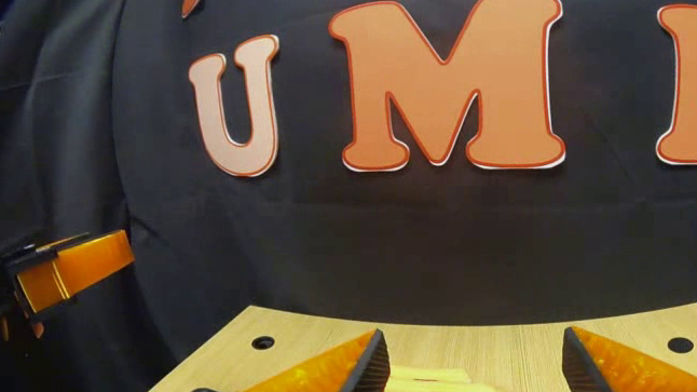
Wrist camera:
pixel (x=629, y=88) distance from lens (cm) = 35.1
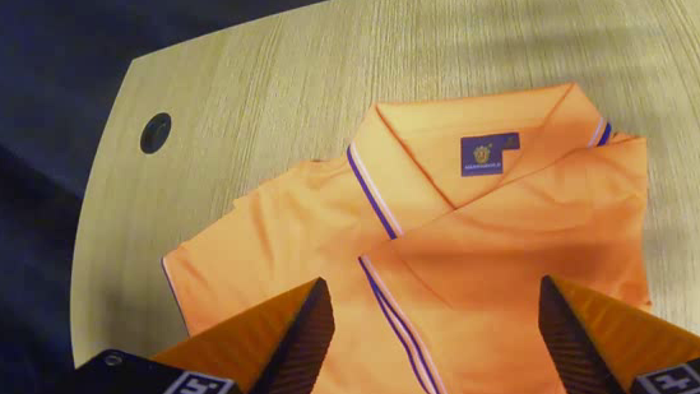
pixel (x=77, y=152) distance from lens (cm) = 59.0
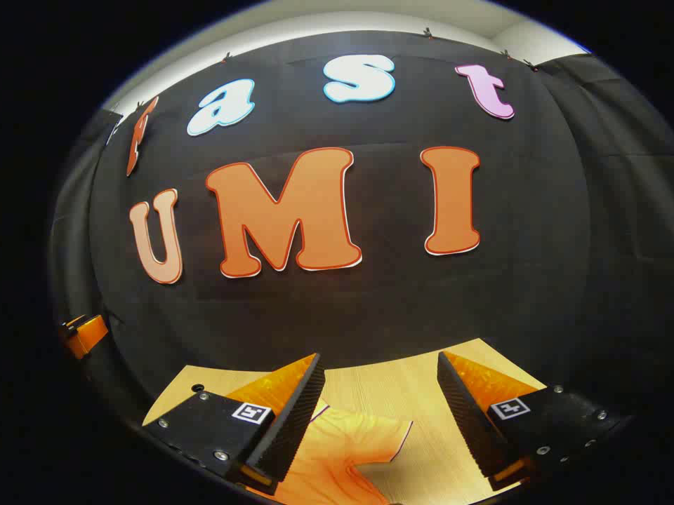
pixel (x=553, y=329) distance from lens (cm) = 52.1
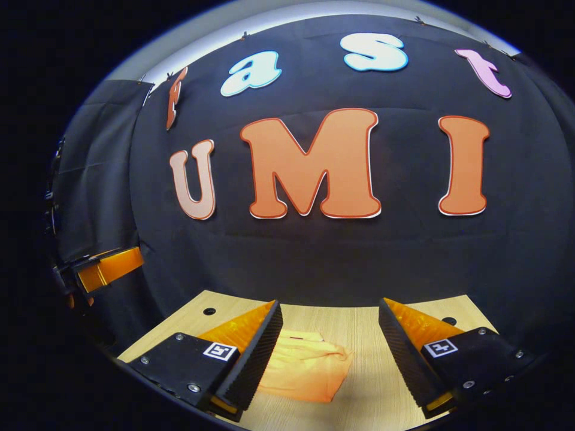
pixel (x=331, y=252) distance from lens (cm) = 50.7
